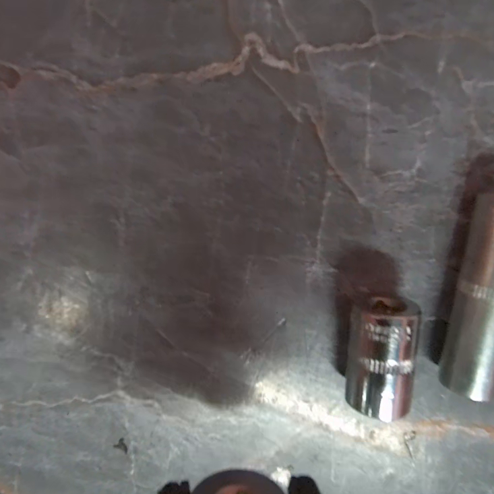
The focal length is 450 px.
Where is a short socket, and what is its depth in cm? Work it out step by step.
Pixel: (381, 357)
Edge pixels: (347, 354), (414, 362)
Size in pixels = sqrt((414 - 347)^2 + (362 - 354)^2) = 67 px
Actual size: about 1.6 cm
Depth = focal length * actual size / size in pixels = 450 * 1.6 / 67 = 10.7 cm
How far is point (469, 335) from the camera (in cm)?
11.1
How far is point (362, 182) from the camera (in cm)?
11.4
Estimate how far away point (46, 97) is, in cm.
10.6
